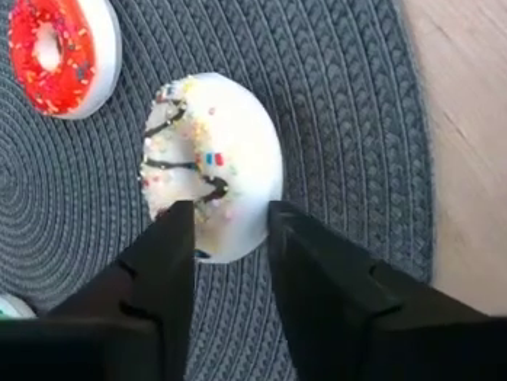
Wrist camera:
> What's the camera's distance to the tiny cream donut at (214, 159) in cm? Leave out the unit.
11.6
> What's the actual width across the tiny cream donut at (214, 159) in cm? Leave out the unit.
3.8
